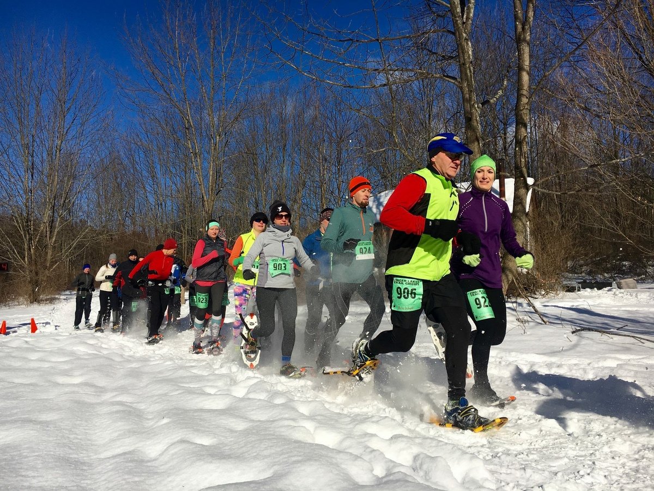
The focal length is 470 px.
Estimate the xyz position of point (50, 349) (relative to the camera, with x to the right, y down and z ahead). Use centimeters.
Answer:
(-366, 138, 628)

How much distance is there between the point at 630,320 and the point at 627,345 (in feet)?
10.3

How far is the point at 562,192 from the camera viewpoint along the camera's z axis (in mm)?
8570

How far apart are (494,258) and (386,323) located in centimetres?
150

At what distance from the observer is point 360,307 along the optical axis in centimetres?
500

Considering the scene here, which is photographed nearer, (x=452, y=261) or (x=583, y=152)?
(x=452, y=261)

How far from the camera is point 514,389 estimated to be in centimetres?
410

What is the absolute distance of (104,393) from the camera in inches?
164

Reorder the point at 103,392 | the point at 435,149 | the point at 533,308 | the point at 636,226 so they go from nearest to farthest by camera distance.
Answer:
the point at 435,149
the point at 103,392
the point at 533,308
the point at 636,226

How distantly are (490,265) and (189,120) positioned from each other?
47.3 ft

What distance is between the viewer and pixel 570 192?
27.4 feet

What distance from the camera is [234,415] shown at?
11.0 ft

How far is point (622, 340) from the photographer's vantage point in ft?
19.9

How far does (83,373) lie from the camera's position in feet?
16.1

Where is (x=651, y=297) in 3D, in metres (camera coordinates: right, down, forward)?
(7.81, 1.26, 11.41)

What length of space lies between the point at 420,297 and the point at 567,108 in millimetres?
6612

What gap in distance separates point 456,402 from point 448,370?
0.75ft

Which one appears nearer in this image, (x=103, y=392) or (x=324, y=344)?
(x=103, y=392)

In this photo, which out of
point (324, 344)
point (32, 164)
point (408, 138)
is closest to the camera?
point (324, 344)

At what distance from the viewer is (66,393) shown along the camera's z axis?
3986 millimetres

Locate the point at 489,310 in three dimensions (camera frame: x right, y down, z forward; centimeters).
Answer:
(126, 51, 366)

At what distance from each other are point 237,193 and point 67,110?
874 centimetres

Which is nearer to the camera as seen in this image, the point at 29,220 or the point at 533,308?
the point at 533,308
